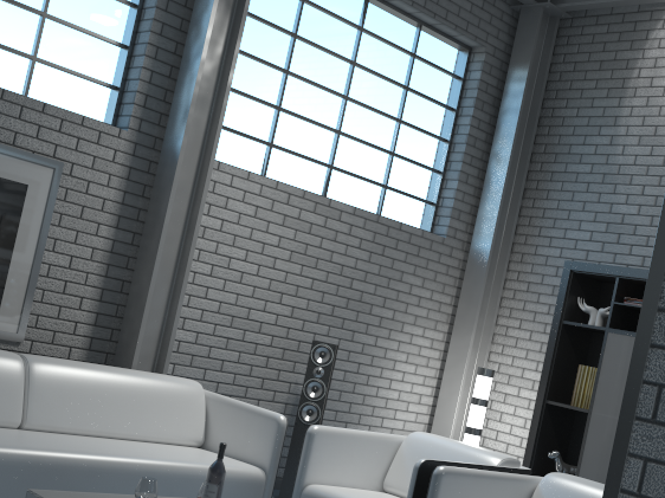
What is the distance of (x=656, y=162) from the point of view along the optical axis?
7.32m

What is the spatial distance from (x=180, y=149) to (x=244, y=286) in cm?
113

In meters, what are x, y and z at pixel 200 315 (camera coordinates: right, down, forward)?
(-0.82, 0.41, 6.55)

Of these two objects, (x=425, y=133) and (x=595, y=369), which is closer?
(x=595, y=369)

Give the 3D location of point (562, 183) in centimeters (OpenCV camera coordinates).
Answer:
(174, -49, 787)

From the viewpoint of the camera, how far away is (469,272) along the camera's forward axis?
7.95 meters

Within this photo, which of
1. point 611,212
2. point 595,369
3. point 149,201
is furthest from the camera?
point 611,212

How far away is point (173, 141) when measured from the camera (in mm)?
6078

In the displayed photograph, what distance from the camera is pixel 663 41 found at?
749 cm

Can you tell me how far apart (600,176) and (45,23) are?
3991 millimetres

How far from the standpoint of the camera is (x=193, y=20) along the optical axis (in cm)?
619

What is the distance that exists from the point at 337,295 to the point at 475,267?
1231 mm

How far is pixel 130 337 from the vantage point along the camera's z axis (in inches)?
235

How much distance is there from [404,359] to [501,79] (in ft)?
7.60

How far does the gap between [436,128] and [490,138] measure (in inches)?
18.1

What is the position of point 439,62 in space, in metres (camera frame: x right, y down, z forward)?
(0.82, -1.42, 8.02)

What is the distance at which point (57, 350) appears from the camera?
594cm

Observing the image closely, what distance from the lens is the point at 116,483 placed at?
15.3 feet

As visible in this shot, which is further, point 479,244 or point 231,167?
point 479,244

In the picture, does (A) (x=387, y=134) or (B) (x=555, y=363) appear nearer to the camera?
(B) (x=555, y=363)

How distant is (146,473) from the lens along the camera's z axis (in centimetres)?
475

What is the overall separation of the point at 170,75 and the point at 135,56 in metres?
0.23

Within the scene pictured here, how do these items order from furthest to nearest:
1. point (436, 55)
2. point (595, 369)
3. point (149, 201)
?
1. point (436, 55)
2. point (595, 369)
3. point (149, 201)
